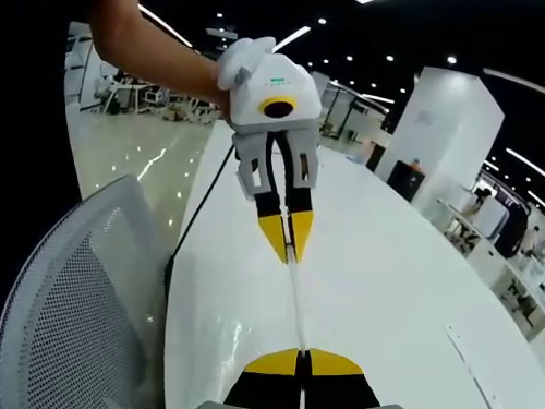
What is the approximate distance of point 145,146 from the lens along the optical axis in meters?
3.172

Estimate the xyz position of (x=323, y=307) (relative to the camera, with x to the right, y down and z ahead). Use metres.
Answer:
(0.087, 0.179, 0.373)

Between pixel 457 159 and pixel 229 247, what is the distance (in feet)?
10.660

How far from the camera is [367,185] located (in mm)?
1206

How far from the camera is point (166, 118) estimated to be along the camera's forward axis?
5.064 meters

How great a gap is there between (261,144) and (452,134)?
3191mm

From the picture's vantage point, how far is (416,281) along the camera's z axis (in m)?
0.531

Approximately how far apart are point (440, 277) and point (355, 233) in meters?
0.347

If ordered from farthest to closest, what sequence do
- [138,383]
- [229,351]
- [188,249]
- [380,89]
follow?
[380,89] → [188,249] → [229,351] → [138,383]

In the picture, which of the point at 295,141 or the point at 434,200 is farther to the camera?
the point at 434,200

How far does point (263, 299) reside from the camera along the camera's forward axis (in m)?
0.353

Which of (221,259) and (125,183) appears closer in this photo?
(125,183)

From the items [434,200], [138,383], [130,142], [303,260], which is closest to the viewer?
[138,383]

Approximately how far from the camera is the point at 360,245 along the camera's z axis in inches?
23.58

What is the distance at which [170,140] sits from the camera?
3.692m

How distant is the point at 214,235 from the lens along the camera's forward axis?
1.498 ft

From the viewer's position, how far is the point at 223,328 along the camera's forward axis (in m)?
0.284

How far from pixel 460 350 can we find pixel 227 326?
531mm

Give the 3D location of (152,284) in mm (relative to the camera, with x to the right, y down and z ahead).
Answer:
(-190, 114, 312)

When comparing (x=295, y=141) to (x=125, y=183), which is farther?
(x=125, y=183)

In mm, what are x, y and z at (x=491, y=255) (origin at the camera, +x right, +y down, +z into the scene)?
(2519, 484, 1768)

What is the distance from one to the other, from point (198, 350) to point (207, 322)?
4.7 cm

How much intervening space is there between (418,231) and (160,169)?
278.3 cm
